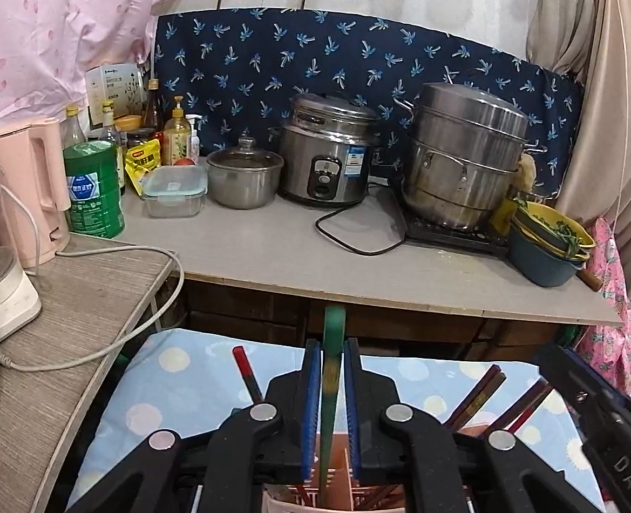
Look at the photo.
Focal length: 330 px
Would you say the small pot at x=242, y=176 lies more than 90 cm from where the camera is? (Y/N)
N
the depth at the steamer pot at x=466, y=154 (centimeters)?
62.7 cm
Along the viewing direction, how far away is the green can at x=91, y=189 (centimeters)?
50.4 cm
Which is at less depth: the blue dotted cloth at x=180, y=392 or the grey counter at x=277, y=246?
the blue dotted cloth
Are the camera and pixel x=480, y=236 separated by more than 40 cm? (Y/N)
Y
Work out how far the green chopstick at x=332, y=338 is from the camera's viewpoint. Answer in centimeters.
11.4 cm
Which lies at the greater depth: the rice cooker at x=326, y=154 or pixel x=392, y=422?
the rice cooker at x=326, y=154
